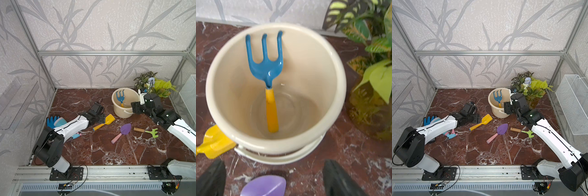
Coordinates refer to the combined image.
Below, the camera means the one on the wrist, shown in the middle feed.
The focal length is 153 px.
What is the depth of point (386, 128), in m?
0.302
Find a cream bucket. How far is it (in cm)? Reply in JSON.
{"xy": [320, 73], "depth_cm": 29.4}
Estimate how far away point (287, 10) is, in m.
0.526
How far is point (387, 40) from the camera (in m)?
0.202
